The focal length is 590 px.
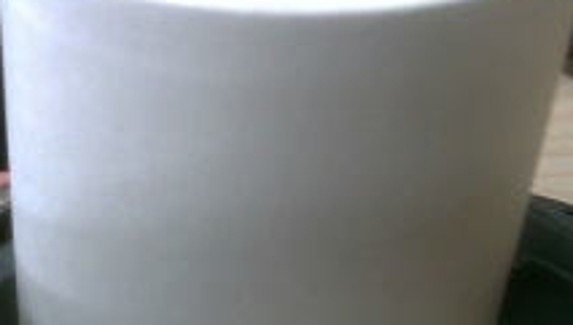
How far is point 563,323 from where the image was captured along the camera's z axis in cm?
7.6

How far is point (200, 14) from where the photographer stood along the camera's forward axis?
0.140 ft

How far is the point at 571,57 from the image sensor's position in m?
0.223

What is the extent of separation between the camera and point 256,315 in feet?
0.180

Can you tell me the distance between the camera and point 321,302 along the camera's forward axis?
5.5 centimetres

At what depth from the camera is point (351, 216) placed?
52mm

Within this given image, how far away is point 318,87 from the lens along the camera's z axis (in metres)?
0.045

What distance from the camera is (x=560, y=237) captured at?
7.8cm

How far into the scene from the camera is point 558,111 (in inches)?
8.92
